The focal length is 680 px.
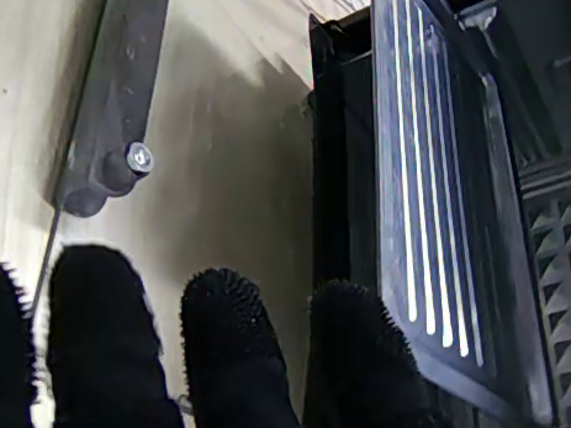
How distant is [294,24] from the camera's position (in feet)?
1.413

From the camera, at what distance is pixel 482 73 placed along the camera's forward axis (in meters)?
0.382

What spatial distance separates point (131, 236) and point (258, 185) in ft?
0.312

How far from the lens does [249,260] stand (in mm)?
309

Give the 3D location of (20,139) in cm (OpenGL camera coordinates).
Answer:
(-8.1, 2.2, -22.6)

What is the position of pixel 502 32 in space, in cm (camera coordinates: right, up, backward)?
(12.3, 10.2, -37.5)

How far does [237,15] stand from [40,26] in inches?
5.60

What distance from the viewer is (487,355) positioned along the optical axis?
26.0cm

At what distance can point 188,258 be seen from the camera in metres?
0.276

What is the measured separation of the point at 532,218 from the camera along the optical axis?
1.502ft

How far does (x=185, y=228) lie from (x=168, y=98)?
0.058m

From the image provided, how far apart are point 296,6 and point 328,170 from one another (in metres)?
0.155

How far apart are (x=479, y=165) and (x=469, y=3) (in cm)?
9.8

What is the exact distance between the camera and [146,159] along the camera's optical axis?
225 millimetres

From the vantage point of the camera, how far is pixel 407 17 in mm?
303

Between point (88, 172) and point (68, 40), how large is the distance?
64mm

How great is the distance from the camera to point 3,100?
8.87 inches

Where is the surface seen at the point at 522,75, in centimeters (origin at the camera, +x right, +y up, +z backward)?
(14.3, 8.3, -39.7)
